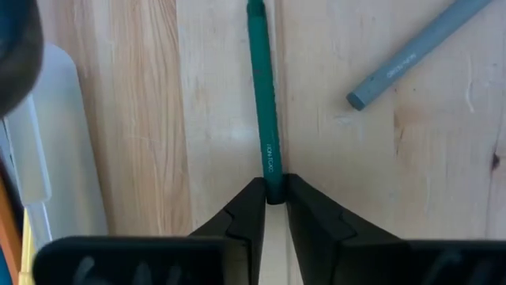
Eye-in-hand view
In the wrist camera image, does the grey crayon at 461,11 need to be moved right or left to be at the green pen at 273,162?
left
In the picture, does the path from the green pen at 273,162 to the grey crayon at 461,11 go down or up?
up
